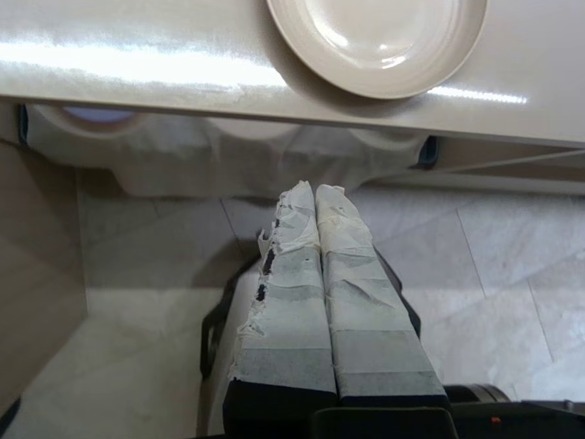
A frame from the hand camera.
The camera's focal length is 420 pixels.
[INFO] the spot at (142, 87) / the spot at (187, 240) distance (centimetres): 90.8
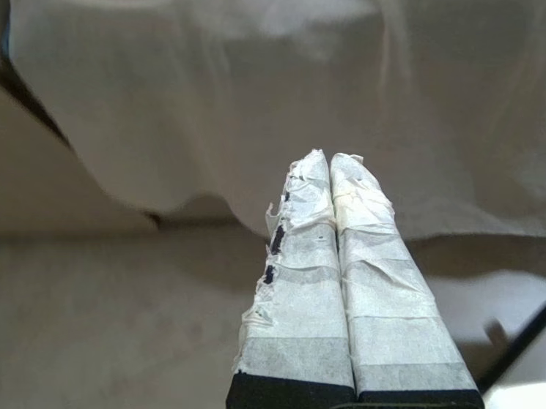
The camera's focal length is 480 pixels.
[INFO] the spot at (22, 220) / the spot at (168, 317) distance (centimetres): 26.5
